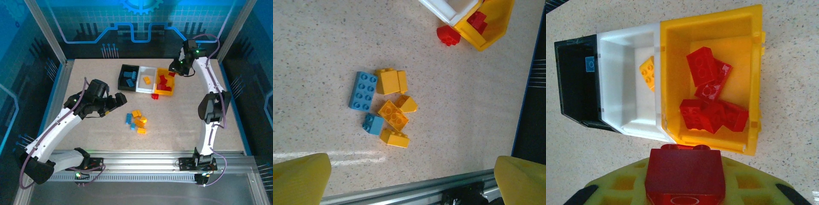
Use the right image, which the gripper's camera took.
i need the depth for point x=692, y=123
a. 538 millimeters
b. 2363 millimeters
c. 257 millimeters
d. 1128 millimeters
c

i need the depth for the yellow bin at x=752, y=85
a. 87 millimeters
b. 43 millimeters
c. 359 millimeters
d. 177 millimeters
d

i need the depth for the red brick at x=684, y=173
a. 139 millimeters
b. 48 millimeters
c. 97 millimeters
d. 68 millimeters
d

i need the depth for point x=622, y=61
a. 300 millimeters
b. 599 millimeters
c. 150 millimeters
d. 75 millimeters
a

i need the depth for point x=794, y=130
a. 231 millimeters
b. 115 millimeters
a

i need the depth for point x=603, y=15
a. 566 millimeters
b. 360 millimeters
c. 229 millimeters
b

